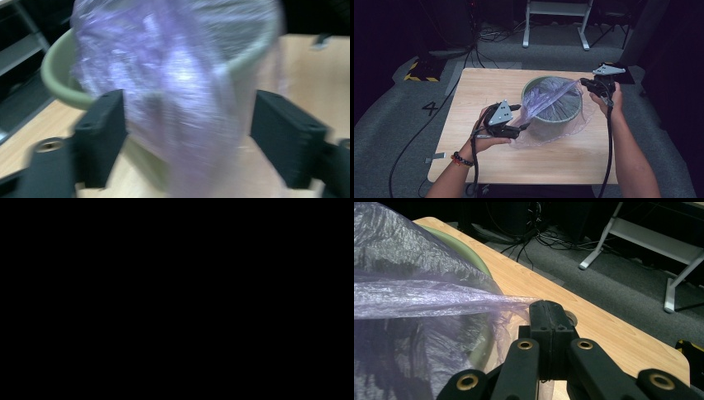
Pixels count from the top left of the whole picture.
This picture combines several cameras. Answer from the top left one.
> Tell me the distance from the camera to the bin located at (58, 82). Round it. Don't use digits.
Eighteen centimetres.
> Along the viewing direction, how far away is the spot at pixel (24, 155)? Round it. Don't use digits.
Thirty-eight centimetres.
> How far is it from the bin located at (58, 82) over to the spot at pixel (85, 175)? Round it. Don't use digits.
Thirteen centimetres.
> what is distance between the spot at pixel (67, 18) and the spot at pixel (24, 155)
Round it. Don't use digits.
One hundred seventy-one centimetres.
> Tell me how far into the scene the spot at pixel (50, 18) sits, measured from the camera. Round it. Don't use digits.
One hundred eighty-four centimetres.
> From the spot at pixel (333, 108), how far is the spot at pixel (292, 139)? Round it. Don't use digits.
Thirty-two centimetres.
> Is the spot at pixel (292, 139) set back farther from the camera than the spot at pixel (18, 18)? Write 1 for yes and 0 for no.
0
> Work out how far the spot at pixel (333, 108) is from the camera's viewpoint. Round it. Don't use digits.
Thirty-three centimetres.
